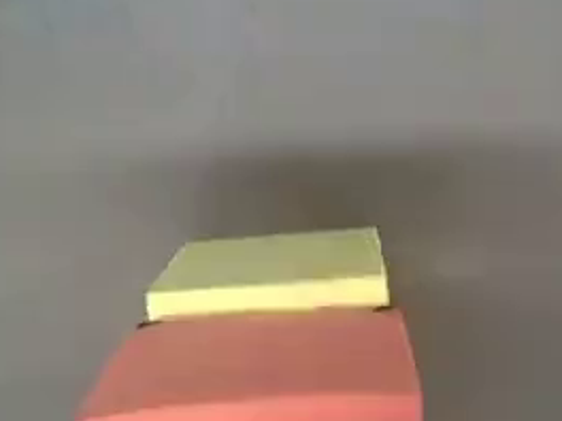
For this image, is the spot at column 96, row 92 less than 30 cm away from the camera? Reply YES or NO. YES
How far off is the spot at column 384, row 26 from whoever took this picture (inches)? 9.9
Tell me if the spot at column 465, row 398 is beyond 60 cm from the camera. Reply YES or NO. NO
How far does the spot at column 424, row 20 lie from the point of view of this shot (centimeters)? 24.9
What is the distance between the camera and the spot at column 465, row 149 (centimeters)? 25.6
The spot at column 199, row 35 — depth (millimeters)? 254
